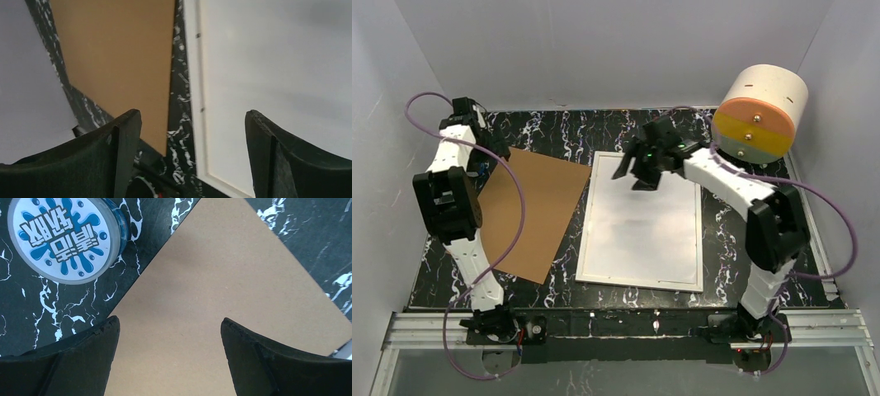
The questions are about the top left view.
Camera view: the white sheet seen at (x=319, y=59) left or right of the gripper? Right
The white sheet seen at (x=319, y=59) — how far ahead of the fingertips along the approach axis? Roughly 0.075 metres
